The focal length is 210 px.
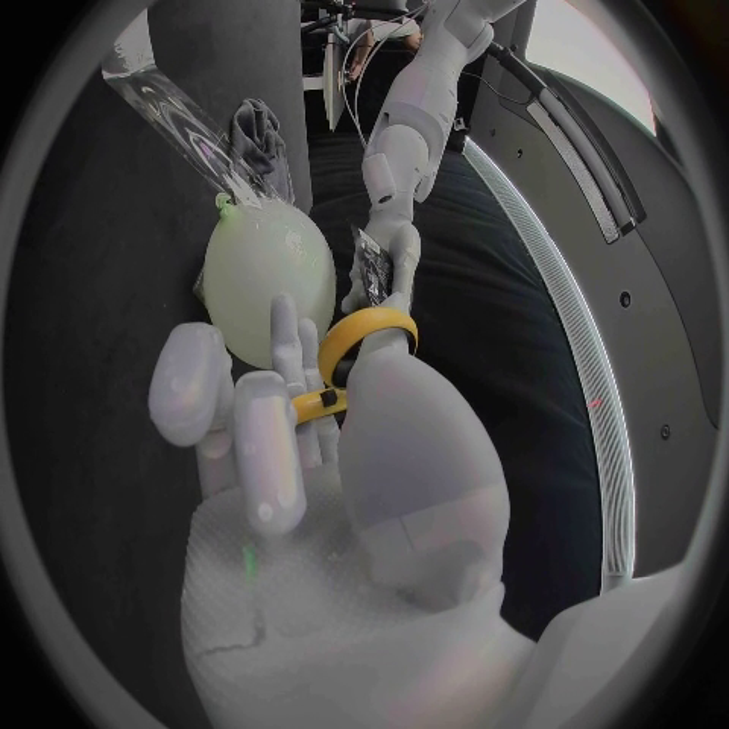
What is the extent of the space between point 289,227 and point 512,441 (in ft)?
3.26

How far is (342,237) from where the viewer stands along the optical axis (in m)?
1.10

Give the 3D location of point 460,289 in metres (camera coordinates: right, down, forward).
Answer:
(0.543, -0.310, 0.998)

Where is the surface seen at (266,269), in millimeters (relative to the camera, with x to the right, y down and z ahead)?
(-81, -64, 161)

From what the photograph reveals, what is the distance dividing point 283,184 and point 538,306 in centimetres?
148.6

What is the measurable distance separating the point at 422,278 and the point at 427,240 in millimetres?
283

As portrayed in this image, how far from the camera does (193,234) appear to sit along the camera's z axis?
0.565 feet

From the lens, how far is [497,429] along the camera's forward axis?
29.19 inches

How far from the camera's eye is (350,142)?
1752 mm

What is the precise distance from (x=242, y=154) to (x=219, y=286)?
199 millimetres

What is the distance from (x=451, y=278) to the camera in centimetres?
102.3

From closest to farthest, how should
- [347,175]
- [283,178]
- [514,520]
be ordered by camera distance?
[283,178] < [514,520] < [347,175]

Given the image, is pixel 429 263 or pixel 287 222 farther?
pixel 429 263

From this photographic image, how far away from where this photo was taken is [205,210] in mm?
184

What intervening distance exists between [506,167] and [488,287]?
1289 mm

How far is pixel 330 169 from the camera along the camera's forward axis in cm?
145.2

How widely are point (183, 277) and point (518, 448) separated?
1.11 meters

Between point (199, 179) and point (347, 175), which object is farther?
point (347, 175)

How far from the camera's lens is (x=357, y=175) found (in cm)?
140.8

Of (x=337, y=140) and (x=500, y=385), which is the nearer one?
(x=500, y=385)

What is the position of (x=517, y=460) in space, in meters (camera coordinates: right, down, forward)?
(0.681, 0.345, 0.693)

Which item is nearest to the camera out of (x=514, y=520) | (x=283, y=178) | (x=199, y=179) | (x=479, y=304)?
(x=199, y=179)

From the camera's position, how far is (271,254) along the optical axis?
16.0 centimetres
